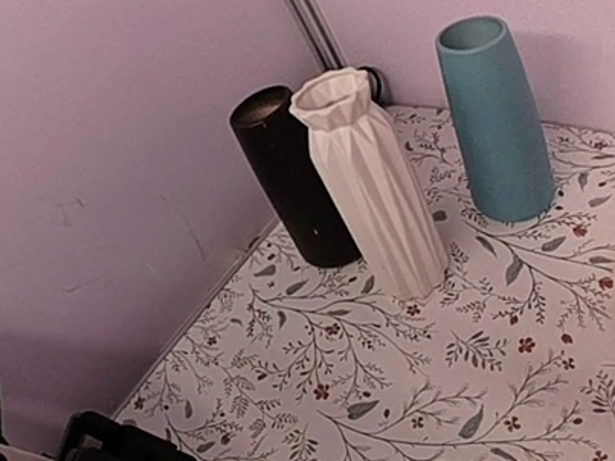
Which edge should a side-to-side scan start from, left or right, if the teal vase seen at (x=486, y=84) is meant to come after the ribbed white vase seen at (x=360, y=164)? left
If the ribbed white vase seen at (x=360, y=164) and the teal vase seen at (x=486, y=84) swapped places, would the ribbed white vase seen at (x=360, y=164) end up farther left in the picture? no
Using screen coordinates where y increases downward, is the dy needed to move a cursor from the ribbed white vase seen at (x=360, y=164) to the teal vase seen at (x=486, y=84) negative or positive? negative
